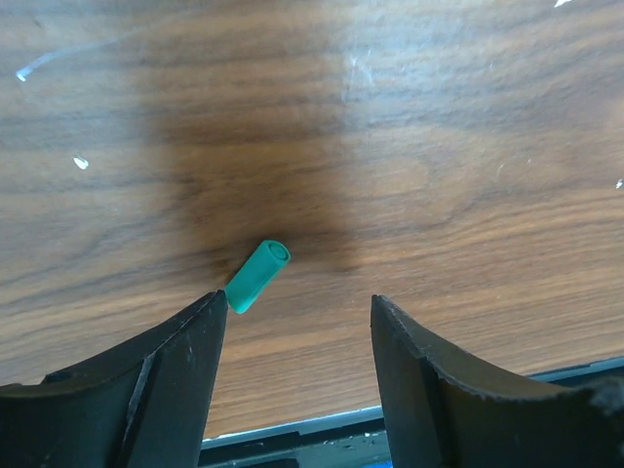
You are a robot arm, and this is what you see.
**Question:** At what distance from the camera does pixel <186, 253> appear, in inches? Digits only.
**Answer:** 5.6

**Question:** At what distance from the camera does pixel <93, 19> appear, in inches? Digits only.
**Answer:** 3.6

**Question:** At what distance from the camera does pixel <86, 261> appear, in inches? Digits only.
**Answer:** 5.4

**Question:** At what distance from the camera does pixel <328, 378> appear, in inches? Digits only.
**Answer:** 8.5

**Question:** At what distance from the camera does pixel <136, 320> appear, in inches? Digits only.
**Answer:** 6.3

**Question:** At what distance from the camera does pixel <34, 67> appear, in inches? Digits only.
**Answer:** 3.8

